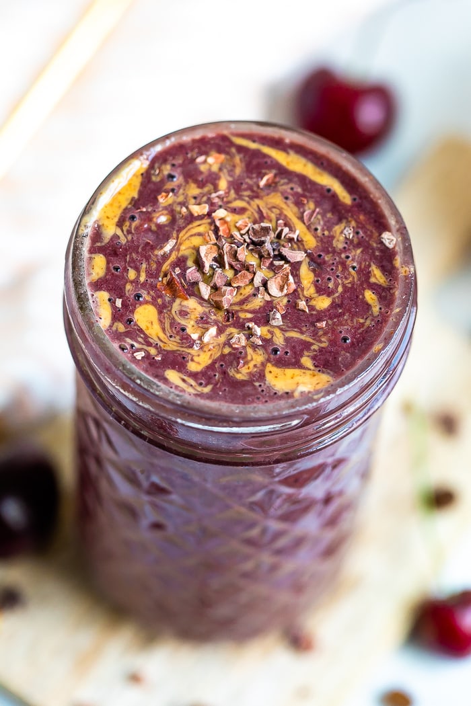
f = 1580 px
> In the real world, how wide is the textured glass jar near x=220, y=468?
About 0.059 metres
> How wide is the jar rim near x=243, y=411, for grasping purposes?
About 0.065 metres
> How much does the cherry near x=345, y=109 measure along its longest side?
About 0.029 metres
